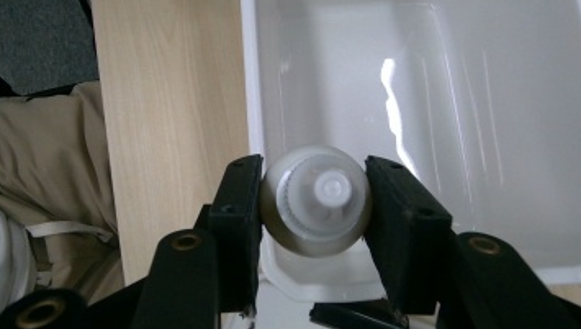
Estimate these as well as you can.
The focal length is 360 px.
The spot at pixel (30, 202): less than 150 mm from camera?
No
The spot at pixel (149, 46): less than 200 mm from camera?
No
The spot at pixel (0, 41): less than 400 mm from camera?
No
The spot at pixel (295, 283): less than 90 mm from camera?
No
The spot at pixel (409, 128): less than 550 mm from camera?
Yes
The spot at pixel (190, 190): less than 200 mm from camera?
No
